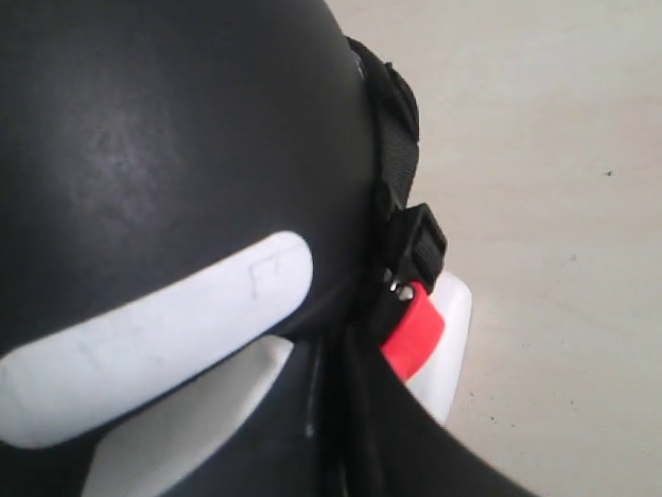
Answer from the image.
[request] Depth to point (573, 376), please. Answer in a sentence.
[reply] The distance between the camera and point (573, 376) comes out to 346mm.
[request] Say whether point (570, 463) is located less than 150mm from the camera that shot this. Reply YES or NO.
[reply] NO
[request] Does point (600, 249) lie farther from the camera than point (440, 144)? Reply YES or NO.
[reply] NO
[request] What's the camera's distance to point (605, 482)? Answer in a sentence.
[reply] The distance between the camera and point (605, 482) comes out to 322mm.
